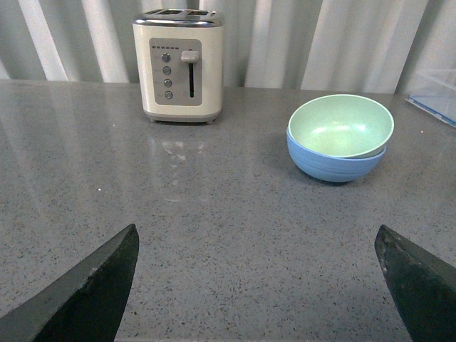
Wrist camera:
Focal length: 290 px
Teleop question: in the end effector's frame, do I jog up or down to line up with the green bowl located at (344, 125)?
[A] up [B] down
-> B
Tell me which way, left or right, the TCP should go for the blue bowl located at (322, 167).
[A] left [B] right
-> B
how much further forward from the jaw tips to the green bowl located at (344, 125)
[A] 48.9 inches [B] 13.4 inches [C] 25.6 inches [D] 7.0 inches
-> B
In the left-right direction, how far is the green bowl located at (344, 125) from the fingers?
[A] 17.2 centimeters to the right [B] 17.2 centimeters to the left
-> A
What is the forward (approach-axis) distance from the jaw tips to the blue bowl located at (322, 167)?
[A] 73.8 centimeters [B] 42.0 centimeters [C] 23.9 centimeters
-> C
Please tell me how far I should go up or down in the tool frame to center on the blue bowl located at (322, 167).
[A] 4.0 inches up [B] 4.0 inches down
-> B
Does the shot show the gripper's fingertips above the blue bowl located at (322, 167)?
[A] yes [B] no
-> B
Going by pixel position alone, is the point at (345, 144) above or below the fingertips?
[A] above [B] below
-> A
